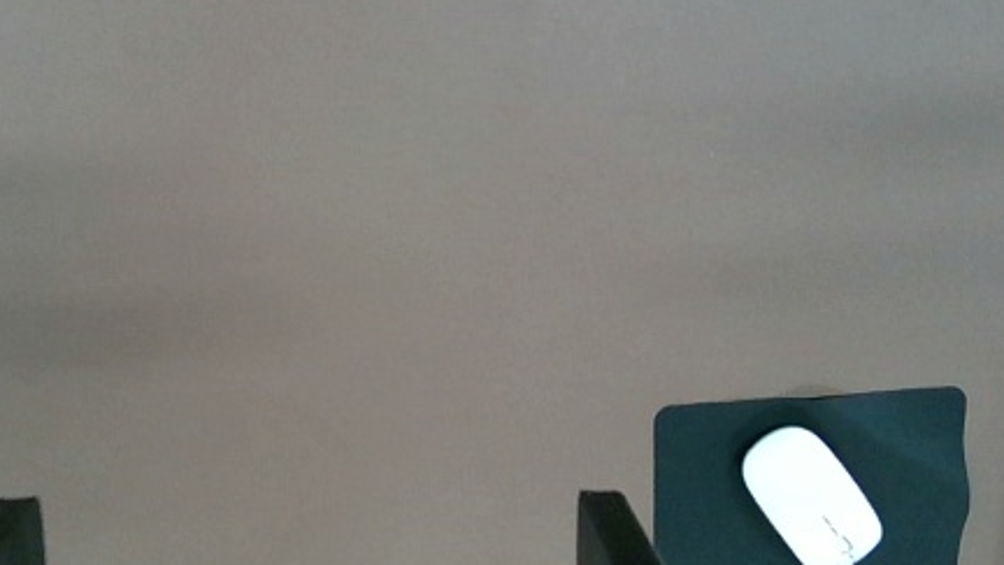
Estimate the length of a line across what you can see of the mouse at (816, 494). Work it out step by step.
Real size: about 5.8 cm
Endpoints: (773, 527), (847, 471)
Size in the image = sqrt((847 - 773)^2 + (527 - 471)^2) = 93 px
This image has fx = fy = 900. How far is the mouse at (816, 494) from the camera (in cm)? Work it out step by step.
Distance = focal length * real size / size in the image = 900 * 5.8 / 93 = 56.1 cm
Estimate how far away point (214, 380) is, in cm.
55.5
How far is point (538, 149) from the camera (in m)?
0.537
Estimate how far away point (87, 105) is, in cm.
52.2
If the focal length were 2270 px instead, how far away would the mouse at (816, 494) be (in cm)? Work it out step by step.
Distance = focal length * real size / size in the image = 2270 * 5.8 / 93 = 141.6 cm
